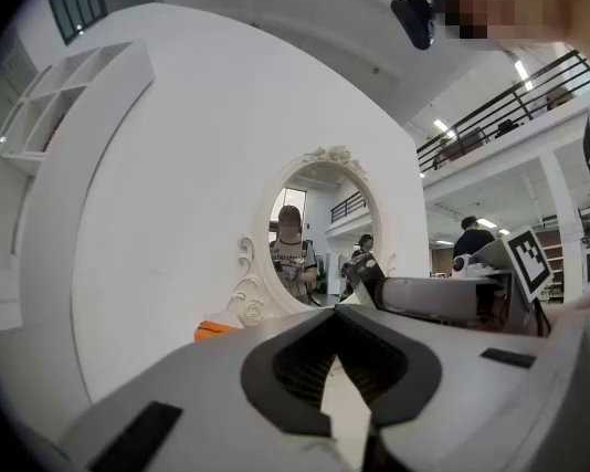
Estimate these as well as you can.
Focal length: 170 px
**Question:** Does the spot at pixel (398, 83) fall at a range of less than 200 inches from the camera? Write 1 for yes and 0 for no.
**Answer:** 1

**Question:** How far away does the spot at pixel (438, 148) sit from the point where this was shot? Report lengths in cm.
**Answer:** 250.2

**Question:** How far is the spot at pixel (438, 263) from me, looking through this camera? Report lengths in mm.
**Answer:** 4184

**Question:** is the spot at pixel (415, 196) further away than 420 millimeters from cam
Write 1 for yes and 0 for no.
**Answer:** 1

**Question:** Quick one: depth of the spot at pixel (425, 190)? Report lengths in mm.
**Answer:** 2688

